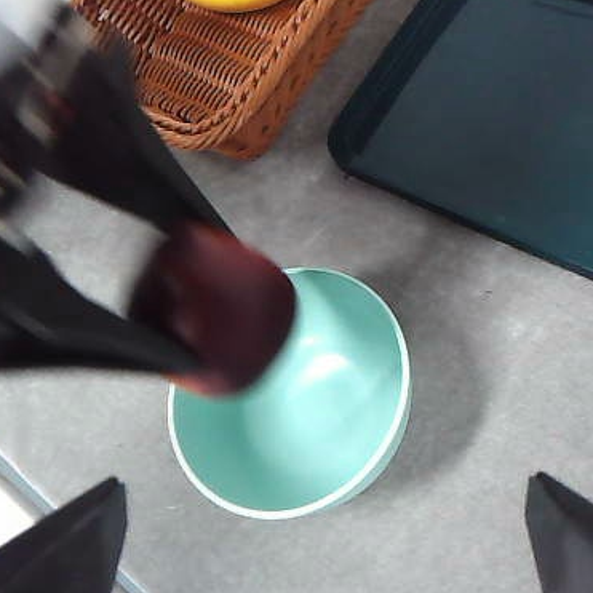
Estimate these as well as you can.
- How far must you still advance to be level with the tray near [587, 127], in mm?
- About 294 millimetres.
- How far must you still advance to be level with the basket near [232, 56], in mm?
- About 429 millimetres.
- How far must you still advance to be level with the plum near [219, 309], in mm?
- About 121 millimetres.
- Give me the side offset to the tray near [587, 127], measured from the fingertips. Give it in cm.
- Right by 13.9 centimetres.
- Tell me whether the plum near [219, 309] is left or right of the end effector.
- Left.
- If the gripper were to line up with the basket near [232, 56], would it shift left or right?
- Left.
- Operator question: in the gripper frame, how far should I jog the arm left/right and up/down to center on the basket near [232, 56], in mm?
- Left by 65 millimetres, up by 65 millimetres.
